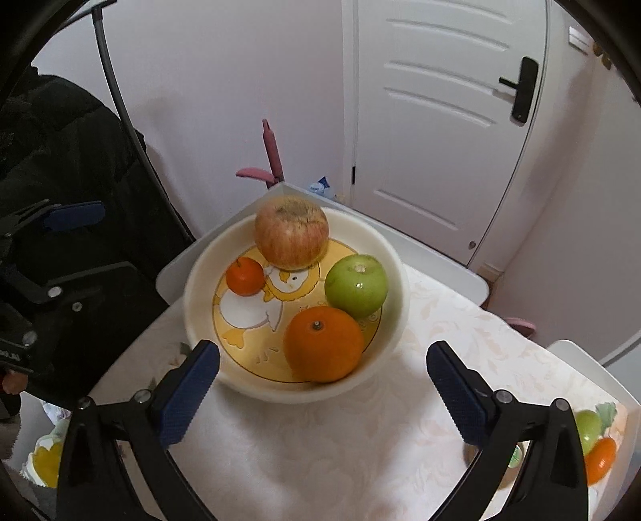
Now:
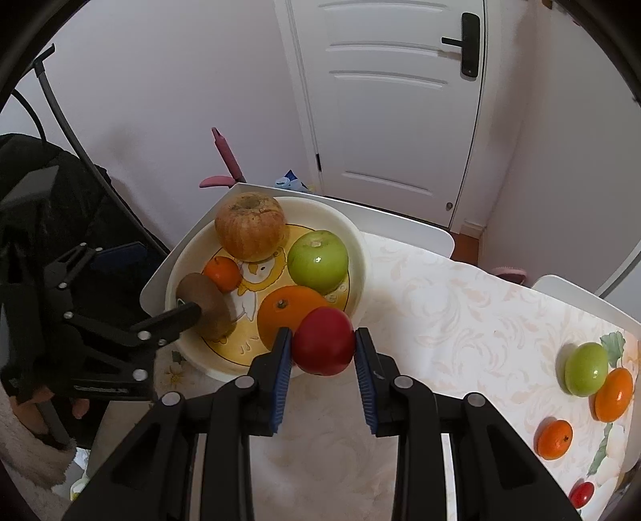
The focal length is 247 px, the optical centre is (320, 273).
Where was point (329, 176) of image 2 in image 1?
[360, 191]
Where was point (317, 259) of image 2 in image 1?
[359, 285]
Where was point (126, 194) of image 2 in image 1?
[158, 164]
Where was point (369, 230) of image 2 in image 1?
[408, 263]
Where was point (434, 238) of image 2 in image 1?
[469, 284]
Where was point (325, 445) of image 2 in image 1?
[326, 469]
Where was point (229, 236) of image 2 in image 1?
[269, 239]
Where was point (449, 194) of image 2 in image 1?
[474, 233]
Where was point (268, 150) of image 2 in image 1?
[308, 152]
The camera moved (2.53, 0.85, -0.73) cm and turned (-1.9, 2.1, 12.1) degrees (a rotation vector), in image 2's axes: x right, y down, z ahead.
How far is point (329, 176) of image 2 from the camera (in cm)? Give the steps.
In image 1: (360, 191)
Lens distortion: small
Without the rotation = (360, 191) rotated by (1.9, -2.1, -12.1) degrees = (332, 177)
Parallax in x = 332 − 329 = 3 px, too small to triangulate
Depth by eye ≈ 129.5 cm
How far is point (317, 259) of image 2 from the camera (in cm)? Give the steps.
In image 1: (359, 285)
Lens distortion: small
Without the rotation = (359, 285) rotated by (1.9, -2.1, -12.1) degrees = (351, 269)
Parallax in x = 351 − 317 = 34 px
Pixels from centre = 351 − 320 = 31 px
Depth = (focal length × move right − pixels from centre × move ahead) ÷ parallax = (247 × 2.53 − 31 × (-0.73)) ÷ 34 = (624.91 − (-22.63)) ÷ 34 = 647.54 ÷ 34 = 19.0 cm
